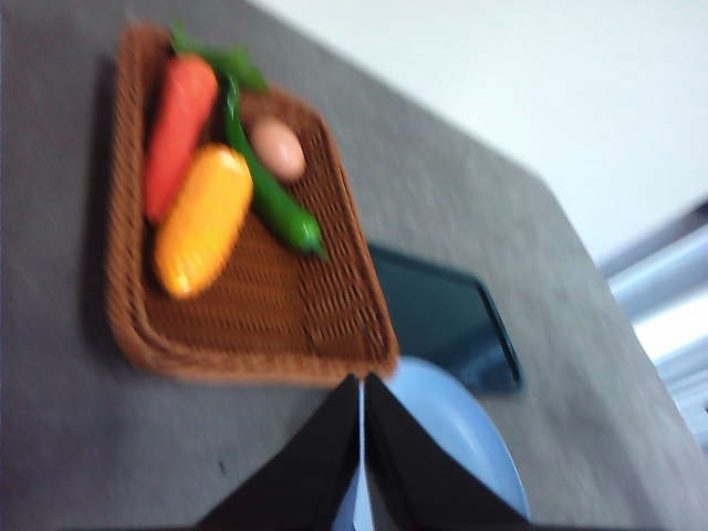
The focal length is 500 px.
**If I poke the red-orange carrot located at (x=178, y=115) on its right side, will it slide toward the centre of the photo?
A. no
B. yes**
A

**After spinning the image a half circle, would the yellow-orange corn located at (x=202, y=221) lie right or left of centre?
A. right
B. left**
A

